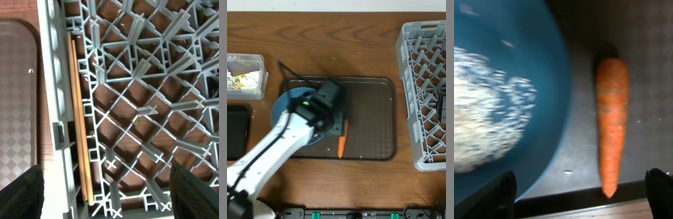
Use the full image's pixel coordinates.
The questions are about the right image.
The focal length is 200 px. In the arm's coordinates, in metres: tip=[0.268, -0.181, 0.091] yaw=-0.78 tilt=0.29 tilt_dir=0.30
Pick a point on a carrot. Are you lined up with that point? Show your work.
Carrot: pixel (611, 121)
Where the gripper would land: (566, 124)
Error right in the image: about 0.038 m
Error up in the image: about 0.008 m
Image right, in the arm's axes = (cos(yaw), sin(yaw)) = (cos(-0.78), sin(-0.78)) = (0.711, -0.703)
Image up, in the arm's axes = (-sin(yaw), cos(yaw)) = (0.703, 0.711)
Move = error right * image right + error up * image up = 0.038 * (0.711, -0.703) + 0.008 * (0.703, 0.711) = (0.033, -0.021) m
Goal = tip + move = (0.268, -0.181) + (0.033, -0.021) = (0.301, -0.202) m
Distance to move = sqrt(0.033^2 + (-0.021)^2) = 0.039 m
Lined up (within 0.02 m)? 0.039 >= 0.02, so no
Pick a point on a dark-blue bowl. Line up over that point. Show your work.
Dark-blue bowl: pixel (549, 91)
Where the gripper would land: (566, 124)
Error right in the image: about -0.015 m
Error up in the image: about 0.033 m
Image right, in the arm's axes = (cos(yaw), sin(yaw)) = (cos(-0.78), sin(-0.78)) = (0.711, -0.703)
Image up, in the arm's axes = (-sin(yaw), cos(yaw)) = (0.703, 0.711)
Move = error right * image right + error up * image up = -0.015 * (0.711, -0.703) + 0.033 * (0.703, 0.711) = (0.013, 0.034) m
Goal = tip + move = (0.268, -0.181) + (0.013, 0.034) = (0.281, -0.147) m
Distance to move = sqrt(0.013^2 + 0.034^2) = 0.036 m
Lined up to begin with (within 0.02 m)? 0.036 >= 0.02, so no
